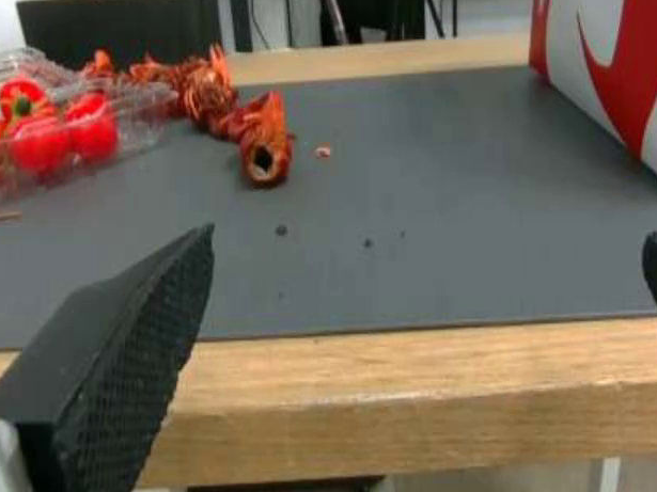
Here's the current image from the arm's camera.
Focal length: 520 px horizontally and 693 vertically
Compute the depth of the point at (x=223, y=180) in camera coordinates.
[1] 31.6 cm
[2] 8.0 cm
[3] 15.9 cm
1
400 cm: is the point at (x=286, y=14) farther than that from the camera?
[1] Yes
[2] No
2
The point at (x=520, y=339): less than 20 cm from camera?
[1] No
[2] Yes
2
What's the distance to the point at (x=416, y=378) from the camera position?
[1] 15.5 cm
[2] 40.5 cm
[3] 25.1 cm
1
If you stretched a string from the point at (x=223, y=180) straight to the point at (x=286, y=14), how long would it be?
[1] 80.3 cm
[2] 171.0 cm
2
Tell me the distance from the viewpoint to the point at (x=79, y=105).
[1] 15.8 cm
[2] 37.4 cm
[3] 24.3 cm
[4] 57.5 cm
2
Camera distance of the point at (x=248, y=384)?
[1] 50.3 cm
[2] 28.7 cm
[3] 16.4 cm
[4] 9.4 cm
3
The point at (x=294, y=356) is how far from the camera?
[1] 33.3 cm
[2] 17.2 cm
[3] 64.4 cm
2
